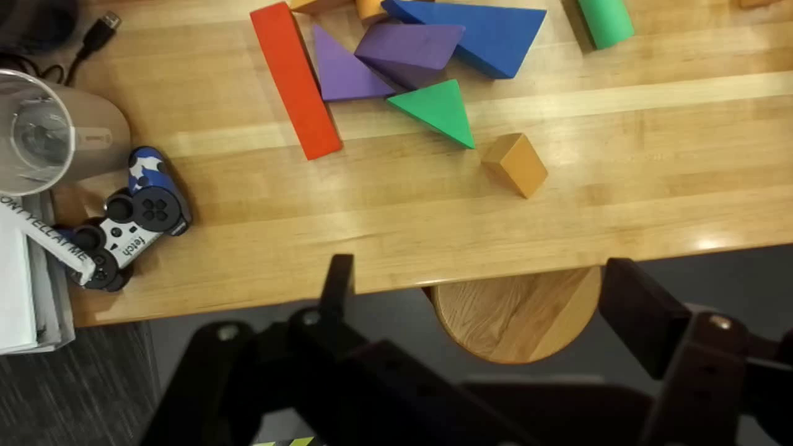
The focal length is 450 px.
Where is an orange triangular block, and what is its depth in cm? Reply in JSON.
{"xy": [522, 166], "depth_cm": 46.6}
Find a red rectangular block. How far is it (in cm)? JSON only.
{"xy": [296, 80], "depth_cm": 44.3}
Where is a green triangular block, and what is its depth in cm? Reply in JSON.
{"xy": [439, 112], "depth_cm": 45.9}
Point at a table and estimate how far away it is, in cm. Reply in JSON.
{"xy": [682, 186], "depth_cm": 53.6}
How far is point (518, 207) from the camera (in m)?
0.524
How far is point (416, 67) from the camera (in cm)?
37.2
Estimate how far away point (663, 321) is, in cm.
12.5
